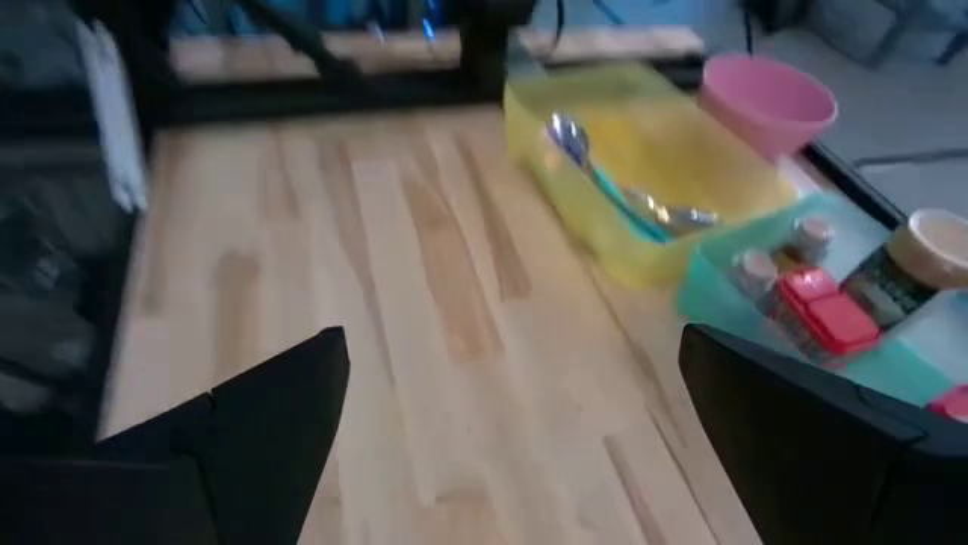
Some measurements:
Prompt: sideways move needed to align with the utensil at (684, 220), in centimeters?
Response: right 18.6

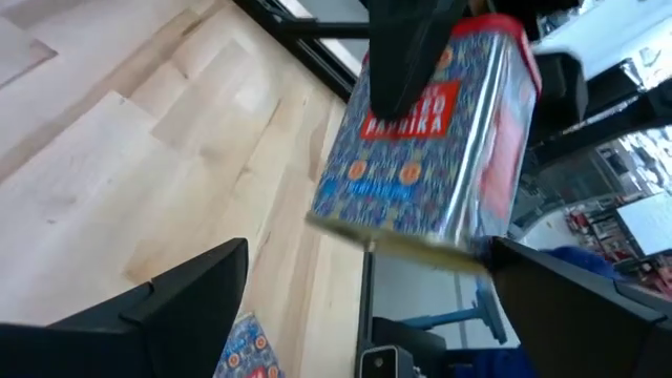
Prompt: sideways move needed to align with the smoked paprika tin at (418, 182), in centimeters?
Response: right 1.4

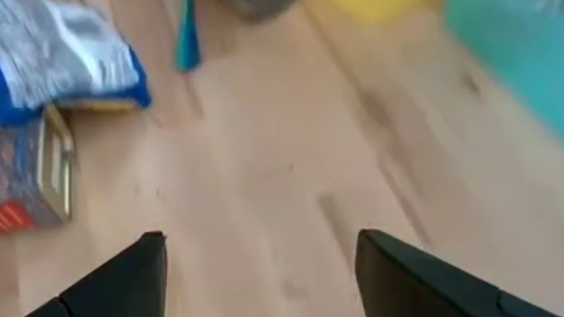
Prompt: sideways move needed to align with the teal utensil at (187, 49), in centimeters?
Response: left 3.9

